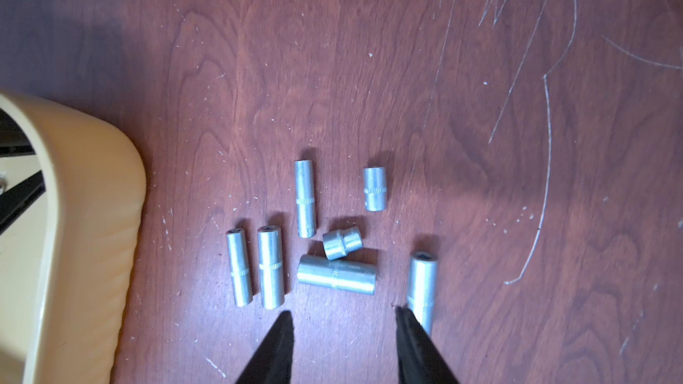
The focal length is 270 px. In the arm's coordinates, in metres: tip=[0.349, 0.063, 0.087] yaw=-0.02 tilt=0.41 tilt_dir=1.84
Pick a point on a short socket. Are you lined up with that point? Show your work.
Short socket: at (341, 240)
Going straight down, the gripper lands at: (367, 251)
Error right in the image ≈ -0.015 m
Error up in the image ≈ 0.011 m
Image right, in the arm's axes = (cos(yaw), sin(yaw)) = (cos(-0.02), sin(-0.02)) = (1.000, -0.020)
Image up, in the arm's axes = (-sin(yaw), cos(yaw)) = (0.020, 1.000)
Move = error right × image right + error up × image up = -0.015 × (1.000, -0.020) + 0.011 × (0.020, 1.000) = (-0.015, 0.011) m
New position = tip + move = (0.349, 0.063) + (-0.015, 0.011) = (0.334, 0.074) m
Length of the move = √((-0.015)² + 0.011²) = 0.019 m
Lined up (within 0.02 m)? 0.019 < 0.02, so yes
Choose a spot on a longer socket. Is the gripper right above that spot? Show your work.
Longer socket: at (343, 275)
Going straight down, the gripper lands at: (367, 251)
Error right in the image ≈ -0.013 m
Error up in the image ≈ -0.009 m
Image right, in the arm's axes = (cos(yaw), sin(yaw)) = (cos(-0.02), sin(-0.02)) = (1.000, -0.020)
Image up, in the arm's axes = (-sin(yaw), cos(yaw)) = (0.020, 1.000)
Move = error right × image right + error up × image up = -0.013 × (1.000, -0.020) + (-0.009) × (0.020, 1.000) = (-0.013, -0.009) m
New position = tip + move = (0.349, 0.063) + (-0.013, -0.009) = (0.336, 0.054) m
Length of the move = √((-0.013)² + (-0.009)²) = 0.016 m
Lined up (within 0.02 m)? 0.016 < 0.02, so yes
